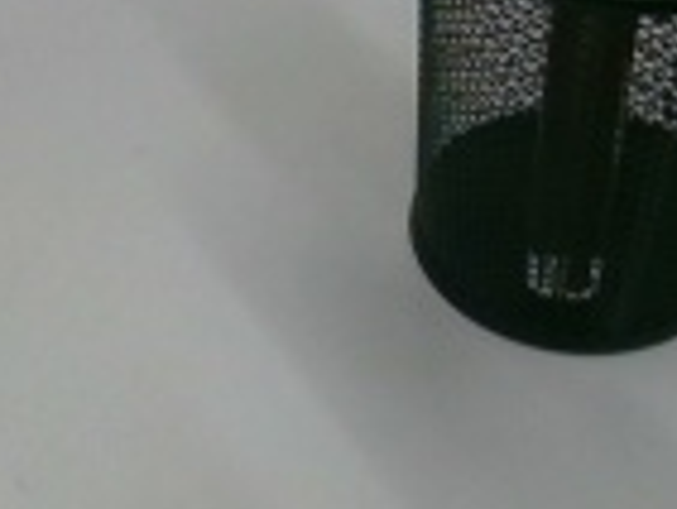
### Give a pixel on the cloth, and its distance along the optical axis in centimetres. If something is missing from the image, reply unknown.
unknown

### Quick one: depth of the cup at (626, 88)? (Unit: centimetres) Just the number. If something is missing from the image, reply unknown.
19.1

